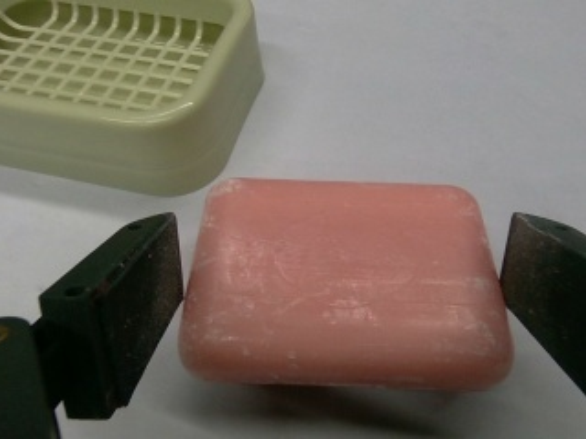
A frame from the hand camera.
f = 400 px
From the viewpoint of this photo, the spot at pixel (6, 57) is 0.167m away.
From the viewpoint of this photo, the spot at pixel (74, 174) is 0.146m away.
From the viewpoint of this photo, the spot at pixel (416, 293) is 0.079m away.
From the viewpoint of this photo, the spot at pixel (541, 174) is 0.147m away.
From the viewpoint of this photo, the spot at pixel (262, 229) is 0.088m away.
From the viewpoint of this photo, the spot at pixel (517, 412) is 0.104m away.
